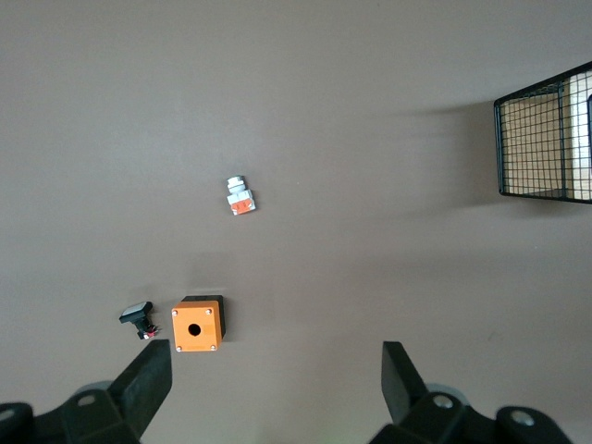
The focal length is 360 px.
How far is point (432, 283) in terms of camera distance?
0.634 meters

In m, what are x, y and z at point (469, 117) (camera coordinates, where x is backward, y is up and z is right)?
(-0.591, 0.179, 0.283)

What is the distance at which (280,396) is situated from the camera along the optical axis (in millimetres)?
675

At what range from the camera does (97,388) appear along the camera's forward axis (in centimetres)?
11.2

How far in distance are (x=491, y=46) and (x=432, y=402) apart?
2.104 ft

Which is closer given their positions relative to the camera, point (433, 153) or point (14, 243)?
point (433, 153)

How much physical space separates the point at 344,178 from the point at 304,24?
0.845 feet

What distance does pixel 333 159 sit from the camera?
2.000 feet

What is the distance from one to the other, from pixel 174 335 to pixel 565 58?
0.819 m

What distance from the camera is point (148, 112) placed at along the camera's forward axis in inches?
23.97

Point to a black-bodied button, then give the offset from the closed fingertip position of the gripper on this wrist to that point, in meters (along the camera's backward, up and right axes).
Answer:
(139, 319), offset (-0.469, -0.104, -0.273)

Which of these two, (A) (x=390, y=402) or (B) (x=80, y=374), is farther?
(B) (x=80, y=374)

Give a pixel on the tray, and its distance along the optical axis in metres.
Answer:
(541,139), 0.489 metres

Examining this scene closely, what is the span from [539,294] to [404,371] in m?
0.641

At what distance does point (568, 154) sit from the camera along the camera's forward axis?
17.43 inches

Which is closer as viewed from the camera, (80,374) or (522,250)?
(522,250)

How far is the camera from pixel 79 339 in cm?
67.4

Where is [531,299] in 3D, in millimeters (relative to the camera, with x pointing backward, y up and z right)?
(-631, -130, 413)

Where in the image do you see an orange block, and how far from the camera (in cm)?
[194, 340], 60.0 cm

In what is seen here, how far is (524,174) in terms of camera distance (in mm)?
543
